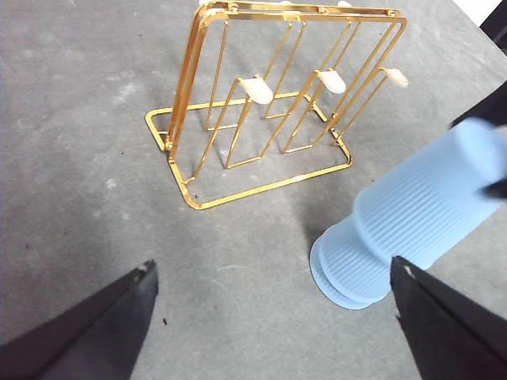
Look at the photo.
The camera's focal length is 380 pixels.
Would the blue cup be left of centre in a horizontally flipped copy of this image?
=> yes
Is it false that the blue cup sits right of the photo's centre?
=> no
